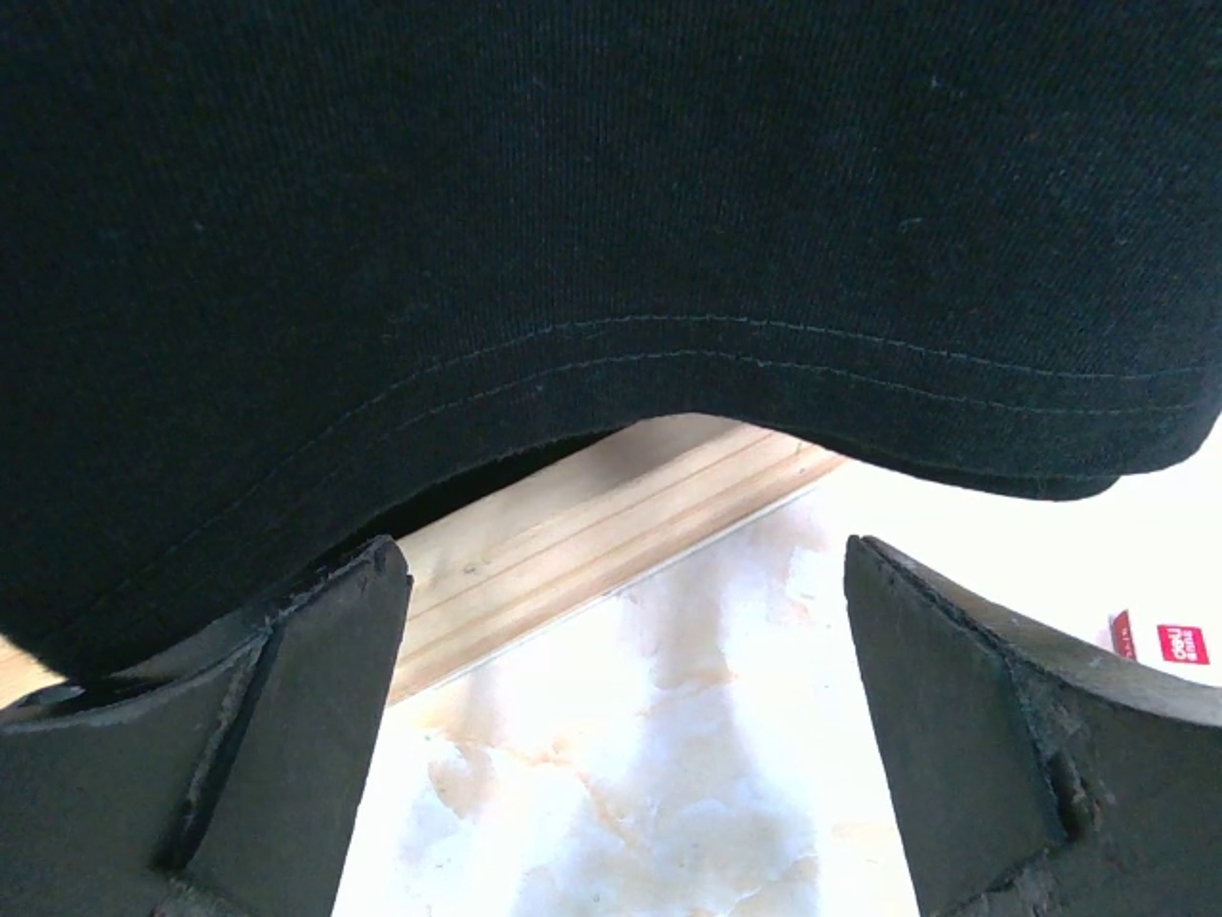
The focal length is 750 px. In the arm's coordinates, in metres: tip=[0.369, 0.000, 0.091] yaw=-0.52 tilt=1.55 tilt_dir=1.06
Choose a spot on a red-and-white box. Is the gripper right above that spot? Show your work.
Red-and-white box: pixel (1177, 648)
Where the gripper would land: (663, 702)
Gap right in the picture: about 0.134 m
Gap up in the picture: about 0.004 m
Picture right, in the arm's axes = (cos(yaw), sin(yaw)) = (cos(-0.52), sin(-0.52)) = (0.868, -0.497)
Picture up, in the arm's axes = (-sin(yaw), cos(yaw)) = (0.497, 0.868)
Move = gap right * picture right + gap up * picture up = 0.134 * (0.868, -0.497) + 0.004 * (0.497, 0.868) = (0.118, -0.063) m
Target = tip + move = (0.369, 0.000) + (0.118, -0.063) = (0.487, -0.063) m
Distance to move = sqrt(0.118^2 + (-0.063)^2) = 0.134 m
Lined up (within 0.02 m)? 0.134 >= 0.02, so no
